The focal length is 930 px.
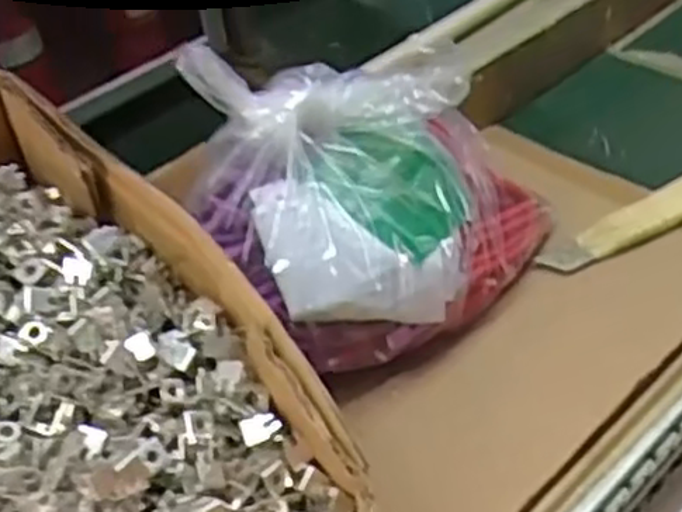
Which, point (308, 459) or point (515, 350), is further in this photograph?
point (515, 350)

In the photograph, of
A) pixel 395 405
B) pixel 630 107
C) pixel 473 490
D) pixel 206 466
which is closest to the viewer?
pixel 206 466

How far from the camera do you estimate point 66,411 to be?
0.33 metres

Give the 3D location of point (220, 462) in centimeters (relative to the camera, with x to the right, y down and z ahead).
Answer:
(-4.2, 7.2, 32.5)

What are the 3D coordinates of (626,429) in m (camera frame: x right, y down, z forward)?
(0.119, 0.072, 0.388)

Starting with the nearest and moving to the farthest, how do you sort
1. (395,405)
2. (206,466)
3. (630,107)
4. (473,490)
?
(206,466)
(473,490)
(395,405)
(630,107)

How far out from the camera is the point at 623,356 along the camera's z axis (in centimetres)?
41.2

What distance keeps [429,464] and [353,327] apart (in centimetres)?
6.6

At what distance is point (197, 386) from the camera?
34.3 centimetres

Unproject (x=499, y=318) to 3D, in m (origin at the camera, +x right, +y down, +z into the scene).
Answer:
(0.077, 0.030, 0.451)

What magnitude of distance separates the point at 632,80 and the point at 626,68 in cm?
1.1

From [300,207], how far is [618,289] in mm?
166

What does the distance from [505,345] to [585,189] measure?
0.13 metres

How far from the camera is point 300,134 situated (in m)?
0.41

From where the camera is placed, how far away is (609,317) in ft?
1.43

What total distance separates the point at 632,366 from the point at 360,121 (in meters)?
0.16

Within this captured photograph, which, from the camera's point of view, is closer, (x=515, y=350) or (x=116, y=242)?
(x=116, y=242)

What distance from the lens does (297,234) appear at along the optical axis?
15.39 inches

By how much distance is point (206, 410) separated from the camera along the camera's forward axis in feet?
1.12

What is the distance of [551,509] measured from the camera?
36.4 centimetres

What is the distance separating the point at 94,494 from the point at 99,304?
75 mm

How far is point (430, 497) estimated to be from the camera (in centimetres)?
37.0

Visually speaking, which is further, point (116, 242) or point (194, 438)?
point (116, 242)
